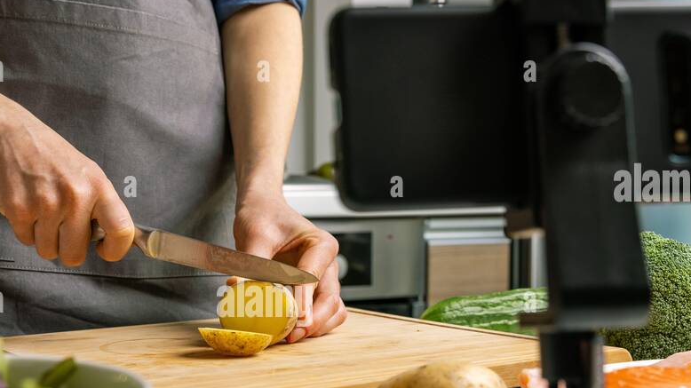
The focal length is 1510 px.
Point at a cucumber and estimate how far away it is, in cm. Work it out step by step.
Position in the image: (490, 309)
Edge pixels: (421, 316), (548, 304)
Span in pixels = √((548 − 421)² + (316 − 304)²) = 128 px
True span ≈ 10.9 cm
Distance = focal length × true span ÷ span in pixels = 1510 × 10.9 ÷ 128 = 128.6 cm
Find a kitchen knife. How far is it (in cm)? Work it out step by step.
Position in the image: (210, 257)
Edge pixels: (92, 228), (314, 281)
Span in pixels = √((314 − 92)² + (281 − 228)²) = 228 px
True span ≈ 14.7 cm
Distance = focal length × true span ÷ span in pixels = 1510 × 14.7 ÷ 228 = 97.4 cm
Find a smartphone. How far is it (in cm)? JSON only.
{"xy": [479, 108], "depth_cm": 60.1}
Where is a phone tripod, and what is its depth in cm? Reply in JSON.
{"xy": [575, 224], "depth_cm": 58.2}
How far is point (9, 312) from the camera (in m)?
1.116
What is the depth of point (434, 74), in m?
0.597
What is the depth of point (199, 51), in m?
1.187
